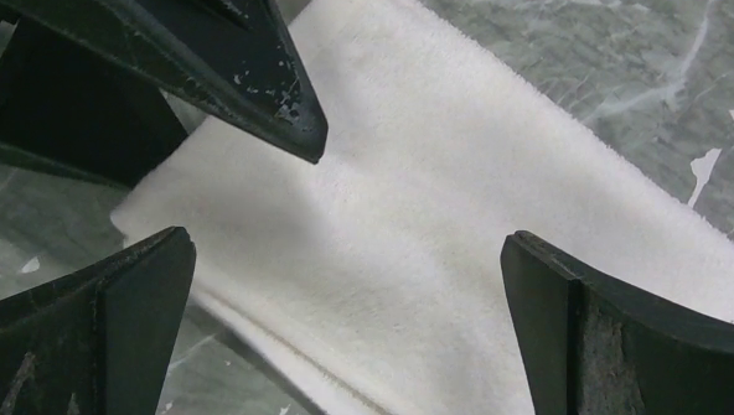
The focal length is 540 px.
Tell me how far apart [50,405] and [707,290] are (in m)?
0.230

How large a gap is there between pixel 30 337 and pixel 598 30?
258 mm

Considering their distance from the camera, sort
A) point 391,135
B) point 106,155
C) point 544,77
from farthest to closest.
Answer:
point 544,77 → point 391,135 → point 106,155

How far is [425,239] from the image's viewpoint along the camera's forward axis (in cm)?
21.2

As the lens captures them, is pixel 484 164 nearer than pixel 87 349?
No

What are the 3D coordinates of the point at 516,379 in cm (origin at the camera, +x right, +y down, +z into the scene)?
(5.6, 6.4, 20.5)

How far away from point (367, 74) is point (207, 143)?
0.229ft

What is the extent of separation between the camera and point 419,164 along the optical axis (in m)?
0.219

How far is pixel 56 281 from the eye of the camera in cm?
10.6

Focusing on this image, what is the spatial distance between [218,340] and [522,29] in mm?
187

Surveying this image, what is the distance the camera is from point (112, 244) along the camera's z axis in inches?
7.55

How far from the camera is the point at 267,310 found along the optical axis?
19.5 cm

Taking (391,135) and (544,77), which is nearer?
(391,135)

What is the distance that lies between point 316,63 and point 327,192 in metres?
0.054

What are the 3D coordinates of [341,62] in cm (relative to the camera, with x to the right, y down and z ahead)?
(-1.0, -6.0, 21.8)

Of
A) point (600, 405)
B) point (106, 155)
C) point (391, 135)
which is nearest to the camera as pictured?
point (600, 405)

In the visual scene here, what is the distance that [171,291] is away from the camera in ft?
0.448

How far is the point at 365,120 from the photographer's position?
0.217 meters

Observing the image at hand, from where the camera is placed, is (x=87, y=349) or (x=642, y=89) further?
(x=642, y=89)

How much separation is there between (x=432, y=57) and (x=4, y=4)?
154 mm

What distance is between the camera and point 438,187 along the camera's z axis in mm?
218

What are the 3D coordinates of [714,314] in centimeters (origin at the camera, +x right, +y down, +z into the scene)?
(13.9, 4.2, 21.6)

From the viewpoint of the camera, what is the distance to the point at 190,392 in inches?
7.30
